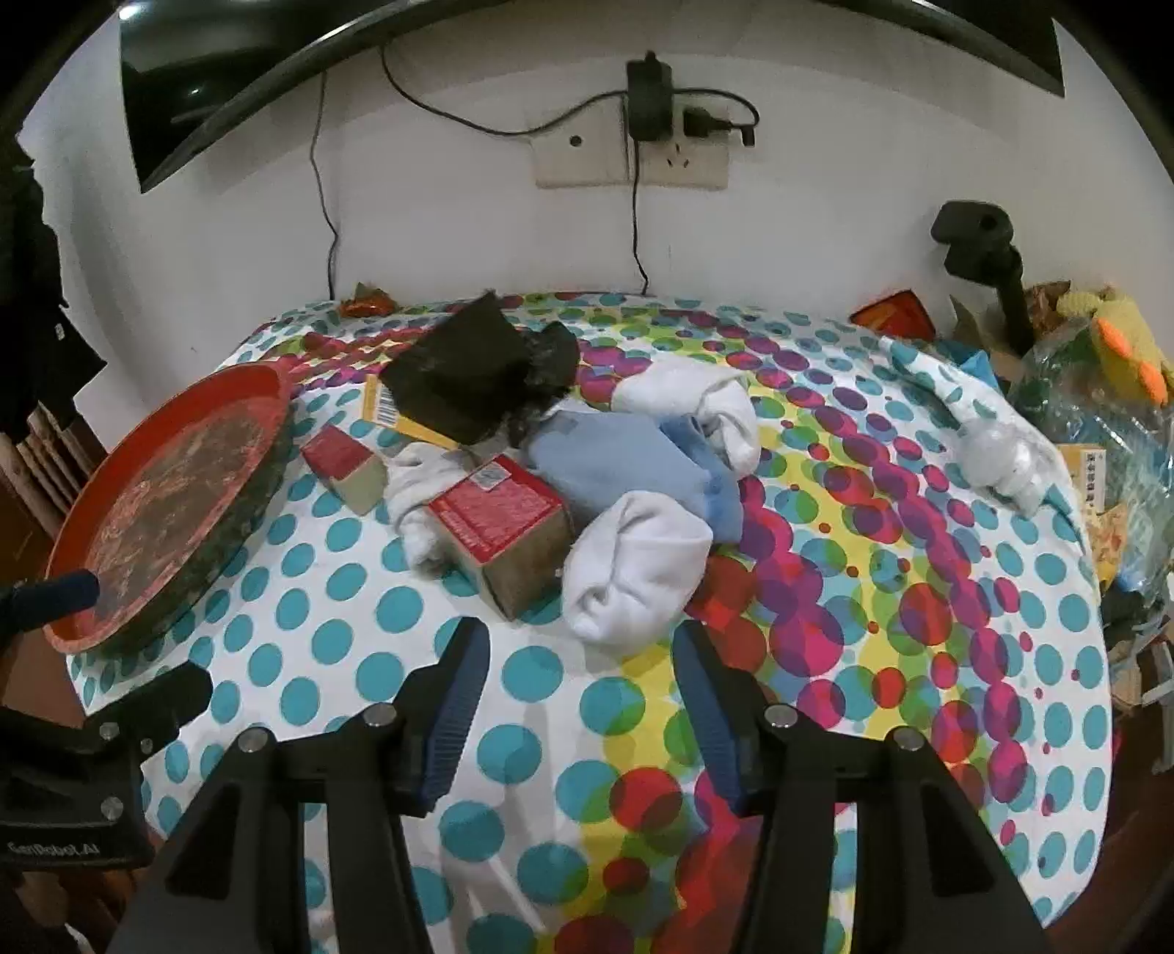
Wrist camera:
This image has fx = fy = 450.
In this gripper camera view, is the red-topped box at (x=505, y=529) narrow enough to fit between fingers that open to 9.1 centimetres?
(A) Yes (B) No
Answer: (A)
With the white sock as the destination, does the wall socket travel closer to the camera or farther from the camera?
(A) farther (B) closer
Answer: (B)
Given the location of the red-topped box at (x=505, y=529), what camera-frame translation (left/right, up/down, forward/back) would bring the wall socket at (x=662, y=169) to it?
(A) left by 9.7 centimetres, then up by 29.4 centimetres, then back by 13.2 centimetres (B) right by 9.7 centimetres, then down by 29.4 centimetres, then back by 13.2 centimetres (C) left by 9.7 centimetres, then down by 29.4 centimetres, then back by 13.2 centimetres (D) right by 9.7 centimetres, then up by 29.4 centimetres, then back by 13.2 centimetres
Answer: (C)
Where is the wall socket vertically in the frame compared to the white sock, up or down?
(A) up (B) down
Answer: (A)
